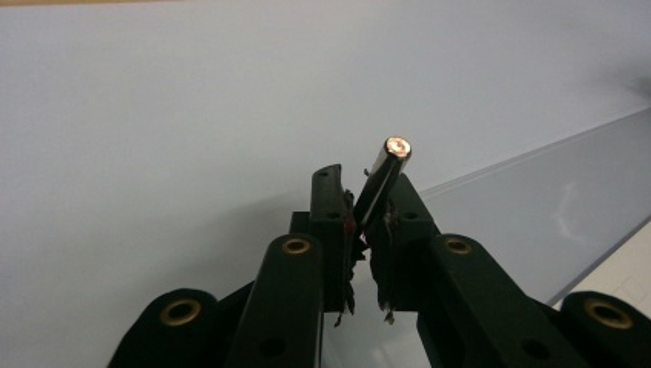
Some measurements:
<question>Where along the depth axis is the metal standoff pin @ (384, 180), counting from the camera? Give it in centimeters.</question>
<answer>The metal standoff pin @ (384, 180) sits about 8.3 centimeters away.</answer>
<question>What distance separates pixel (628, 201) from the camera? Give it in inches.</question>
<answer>Its depth is about 7.0 inches.</answer>
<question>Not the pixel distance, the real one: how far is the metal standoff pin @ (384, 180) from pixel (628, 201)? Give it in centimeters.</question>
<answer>Around 17.6 centimeters.</answer>
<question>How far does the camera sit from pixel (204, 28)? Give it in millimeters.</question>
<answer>That's 188 millimeters.</answer>
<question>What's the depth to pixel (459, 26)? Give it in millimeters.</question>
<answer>About 250 millimeters from the camera.</answer>
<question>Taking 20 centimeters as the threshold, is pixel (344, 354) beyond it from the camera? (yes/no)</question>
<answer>No</answer>
